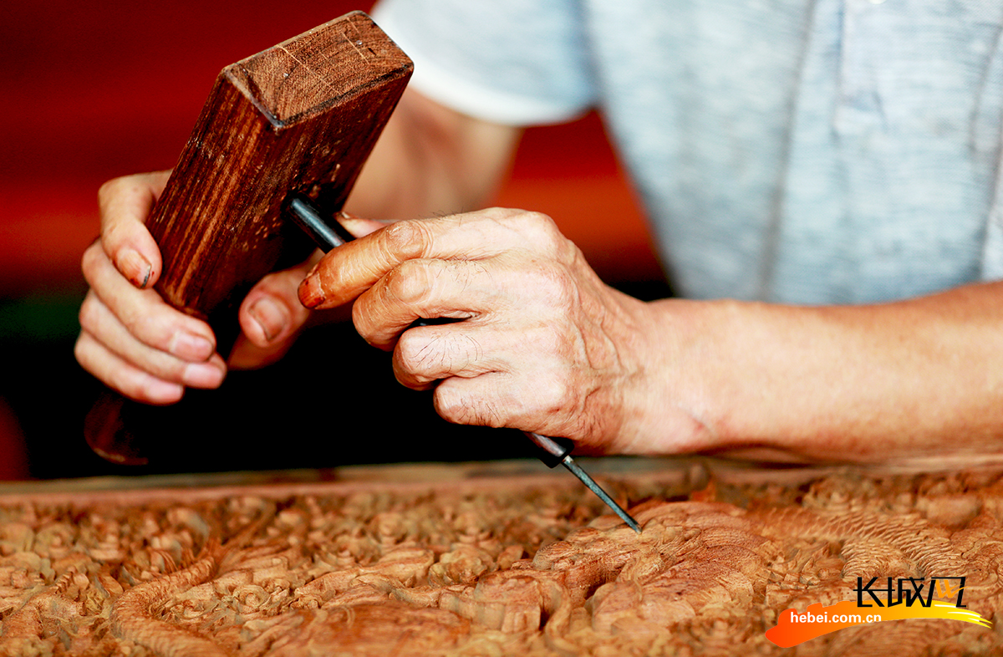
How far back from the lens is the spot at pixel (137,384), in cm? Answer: ~57.2 cm
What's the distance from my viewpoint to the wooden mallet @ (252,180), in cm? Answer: ~47.1 cm
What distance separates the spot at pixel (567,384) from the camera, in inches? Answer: ~19.1 in
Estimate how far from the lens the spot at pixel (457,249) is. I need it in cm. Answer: ~47.8 cm
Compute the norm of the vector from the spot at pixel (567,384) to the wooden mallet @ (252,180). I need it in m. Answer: ~0.152 m
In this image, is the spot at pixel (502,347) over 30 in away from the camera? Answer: no
